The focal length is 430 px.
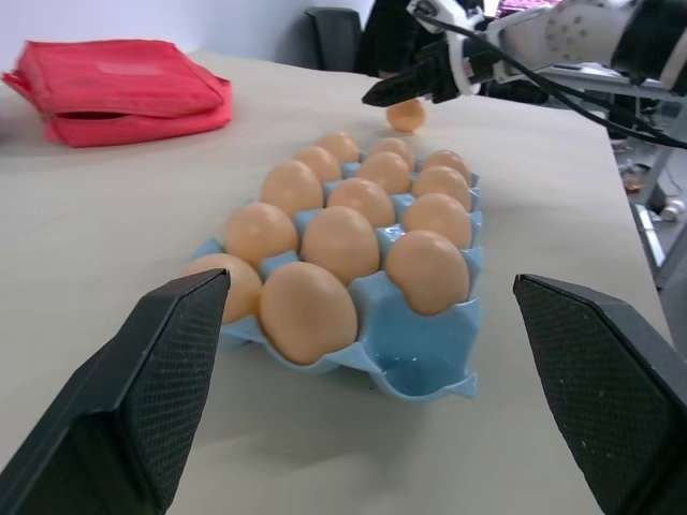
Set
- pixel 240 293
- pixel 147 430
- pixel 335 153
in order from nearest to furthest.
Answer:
1. pixel 147 430
2. pixel 240 293
3. pixel 335 153

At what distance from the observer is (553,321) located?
85 millimetres

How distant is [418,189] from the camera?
25.3 centimetres

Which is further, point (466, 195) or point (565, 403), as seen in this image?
point (466, 195)

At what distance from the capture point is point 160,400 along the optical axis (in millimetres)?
65

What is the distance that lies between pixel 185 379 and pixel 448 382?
10.4 centimetres

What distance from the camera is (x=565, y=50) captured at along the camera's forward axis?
340 millimetres

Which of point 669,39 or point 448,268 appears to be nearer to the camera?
point 448,268

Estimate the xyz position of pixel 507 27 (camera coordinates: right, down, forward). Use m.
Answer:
(0.141, -0.199, 0.357)

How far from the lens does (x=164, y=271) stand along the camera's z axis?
23.0 cm

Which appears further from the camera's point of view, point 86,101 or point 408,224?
point 86,101

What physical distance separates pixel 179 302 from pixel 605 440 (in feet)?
0.24

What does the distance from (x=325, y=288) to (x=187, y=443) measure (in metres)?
0.08

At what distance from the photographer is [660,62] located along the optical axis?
305mm

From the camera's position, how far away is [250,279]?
16.2 centimetres

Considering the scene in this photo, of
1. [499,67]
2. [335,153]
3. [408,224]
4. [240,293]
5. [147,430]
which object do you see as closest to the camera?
[147,430]

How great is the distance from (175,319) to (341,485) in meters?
0.10

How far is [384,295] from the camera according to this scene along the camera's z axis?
16.7cm

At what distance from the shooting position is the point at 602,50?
1.064ft

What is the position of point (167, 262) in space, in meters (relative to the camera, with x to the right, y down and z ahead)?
(-0.098, 0.002, 0.238)

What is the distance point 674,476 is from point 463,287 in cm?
11.9

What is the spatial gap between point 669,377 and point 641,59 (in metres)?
0.35

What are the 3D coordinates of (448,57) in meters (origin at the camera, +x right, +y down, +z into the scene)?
(0.095, -0.181, 0.377)
